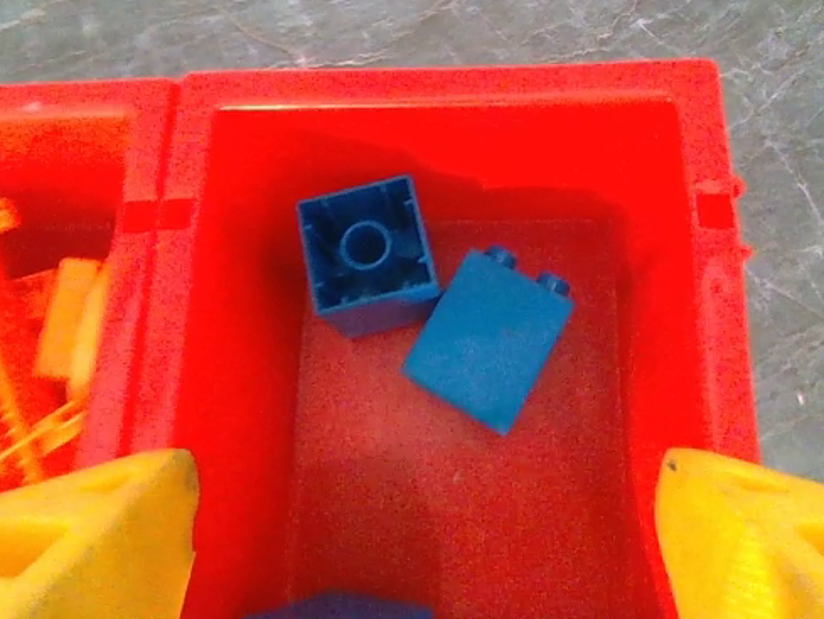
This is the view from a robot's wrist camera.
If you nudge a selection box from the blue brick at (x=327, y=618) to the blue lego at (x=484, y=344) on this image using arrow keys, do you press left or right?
right

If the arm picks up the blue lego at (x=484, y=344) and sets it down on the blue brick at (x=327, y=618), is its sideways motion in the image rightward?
no

